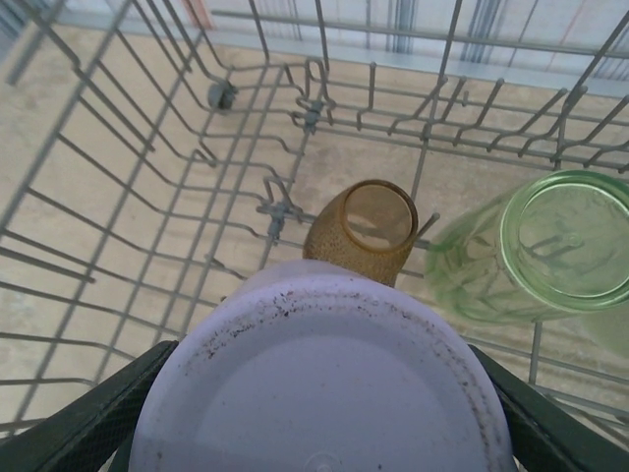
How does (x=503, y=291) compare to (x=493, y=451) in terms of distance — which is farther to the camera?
(x=503, y=291)

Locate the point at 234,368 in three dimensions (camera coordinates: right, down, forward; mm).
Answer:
(-13, 23, 65)

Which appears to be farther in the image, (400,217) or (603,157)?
(603,157)

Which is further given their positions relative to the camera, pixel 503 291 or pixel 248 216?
pixel 248 216

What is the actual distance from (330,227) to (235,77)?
0.302 meters

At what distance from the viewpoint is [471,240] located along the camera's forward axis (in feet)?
0.664

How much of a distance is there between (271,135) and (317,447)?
381 mm

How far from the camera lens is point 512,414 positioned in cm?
6.8

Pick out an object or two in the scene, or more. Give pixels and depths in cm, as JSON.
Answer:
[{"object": "amber-brown cup", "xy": [364, 231], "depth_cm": 22.7}, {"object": "pale green cup", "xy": [550, 247], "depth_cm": 16.2}]

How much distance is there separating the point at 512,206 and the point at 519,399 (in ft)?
0.385

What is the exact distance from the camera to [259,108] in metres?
0.430

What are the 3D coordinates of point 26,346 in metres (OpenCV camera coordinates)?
(-0.276, 0.109, 0.370)

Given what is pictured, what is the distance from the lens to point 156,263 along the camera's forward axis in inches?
15.03

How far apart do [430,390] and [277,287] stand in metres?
0.032

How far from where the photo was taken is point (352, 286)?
0.065 m

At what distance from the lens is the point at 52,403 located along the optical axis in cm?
34.6

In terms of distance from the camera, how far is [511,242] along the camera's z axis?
16.4cm

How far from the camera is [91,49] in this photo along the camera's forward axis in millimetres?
510
